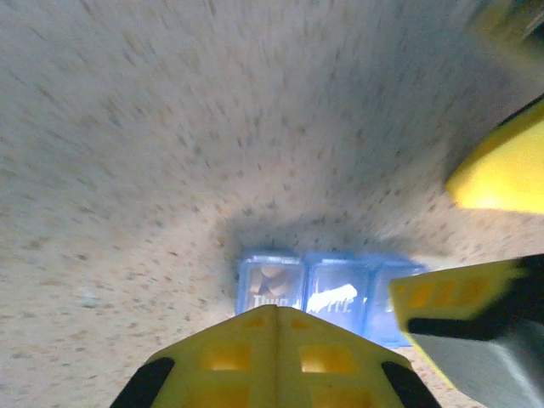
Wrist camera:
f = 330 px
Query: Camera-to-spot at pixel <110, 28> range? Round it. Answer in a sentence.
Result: The distance between the lens and the spot at pixel <110, 28> is 13 cm.
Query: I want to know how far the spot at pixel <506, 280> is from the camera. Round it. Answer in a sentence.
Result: The estimated depth of the spot at pixel <506, 280> from the camera is 9 cm.
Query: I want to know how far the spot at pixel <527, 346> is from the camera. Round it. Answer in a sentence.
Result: Relative to the camera, the spot at pixel <527, 346> sits at a depth of 7 cm.
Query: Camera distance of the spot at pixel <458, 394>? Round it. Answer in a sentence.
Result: The spot at pixel <458, 394> lies at roughly 19 cm from the camera.
